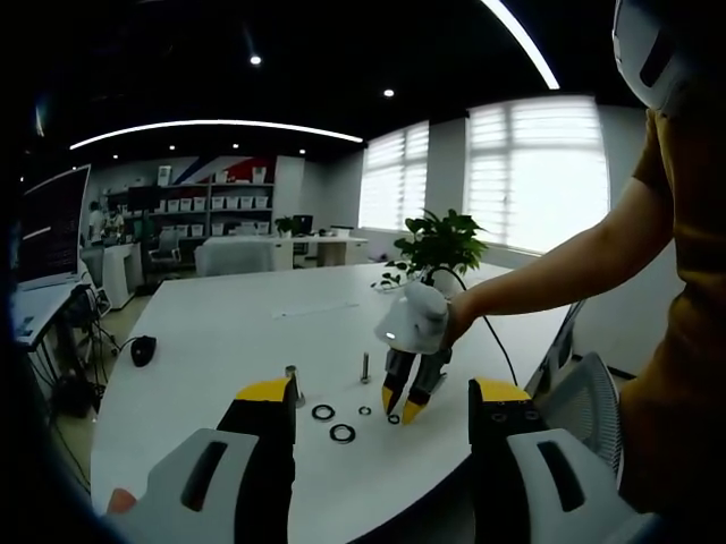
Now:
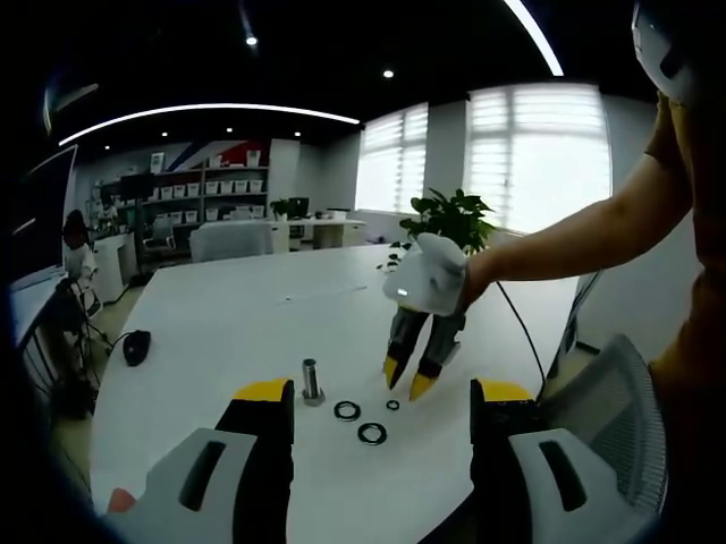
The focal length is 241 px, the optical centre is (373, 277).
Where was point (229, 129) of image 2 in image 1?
[235, 145]
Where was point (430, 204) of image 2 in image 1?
[423, 224]
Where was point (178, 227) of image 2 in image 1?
[184, 240]
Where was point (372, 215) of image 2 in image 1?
[375, 233]
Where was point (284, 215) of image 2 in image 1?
[288, 233]
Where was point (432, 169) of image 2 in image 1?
[433, 187]
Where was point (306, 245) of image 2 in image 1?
[310, 261]
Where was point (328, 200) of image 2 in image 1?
[332, 217]
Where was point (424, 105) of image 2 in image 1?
[425, 124]
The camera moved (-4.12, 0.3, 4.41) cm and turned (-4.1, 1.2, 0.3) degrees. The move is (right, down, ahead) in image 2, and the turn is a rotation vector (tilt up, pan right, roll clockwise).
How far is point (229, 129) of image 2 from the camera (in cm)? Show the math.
In image 1: (235, 145)
Lens distortion: too large to triangulate
Depth: about 368.1 cm
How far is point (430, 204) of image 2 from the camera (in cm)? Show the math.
In image 1: (423, 224)
Lens distortion: small
Without the rotation = (423, 224) rotated by (4.1, -1.2, -0.3) degrees = (418, 206)
Shift in x = 418 - 430 = -12 px
Pixels from centre = 418 - 373 = 45 px
Depth = (focal length * move right - pixels from centre * move ahead) / shift = (241 * (-4.12) - 45 * 4.41) / (-12) = (-992.92 - 198.45) / (-12) = -1191.37 / (-12) = 99.3 cm
